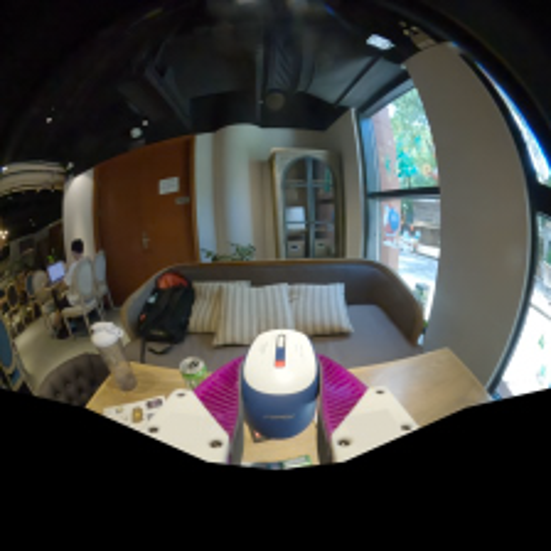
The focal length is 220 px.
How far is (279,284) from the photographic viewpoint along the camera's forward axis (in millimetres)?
1469

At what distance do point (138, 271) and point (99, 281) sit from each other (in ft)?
2.370

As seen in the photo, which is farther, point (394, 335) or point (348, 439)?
point (394, 335)

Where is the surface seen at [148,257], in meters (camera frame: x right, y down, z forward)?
(-1.951, -0.275, 2.889)

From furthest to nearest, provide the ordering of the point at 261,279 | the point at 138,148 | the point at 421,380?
1. the point at 138,148
2. the point at 261,279
3. the point at 421,380

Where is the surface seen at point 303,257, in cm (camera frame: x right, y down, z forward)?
(33.8, -21.7, 259.5)

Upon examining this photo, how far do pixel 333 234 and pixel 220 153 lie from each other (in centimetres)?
187.4

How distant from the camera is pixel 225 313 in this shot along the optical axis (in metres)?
1.216

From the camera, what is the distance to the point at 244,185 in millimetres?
2630

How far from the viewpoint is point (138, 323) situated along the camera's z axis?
115.3 cm

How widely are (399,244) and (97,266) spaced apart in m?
3.787

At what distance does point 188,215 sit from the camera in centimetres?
281.5

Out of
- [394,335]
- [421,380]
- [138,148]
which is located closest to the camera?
[421,380]

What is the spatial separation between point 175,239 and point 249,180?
53.14 inches

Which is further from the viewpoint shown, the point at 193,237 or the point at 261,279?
the point at 193,237

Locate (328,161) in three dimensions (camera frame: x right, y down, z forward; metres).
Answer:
(0.639, -1.386, 2.309)

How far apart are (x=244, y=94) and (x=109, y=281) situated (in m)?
3.579

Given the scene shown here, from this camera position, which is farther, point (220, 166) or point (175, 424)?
point (220, 166)

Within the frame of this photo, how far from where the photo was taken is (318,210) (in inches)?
99.20

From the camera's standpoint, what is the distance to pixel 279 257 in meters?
2.629

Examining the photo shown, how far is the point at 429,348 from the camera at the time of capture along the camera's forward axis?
110.9cm

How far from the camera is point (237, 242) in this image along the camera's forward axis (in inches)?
109.20

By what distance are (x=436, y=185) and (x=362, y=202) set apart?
3.345ft
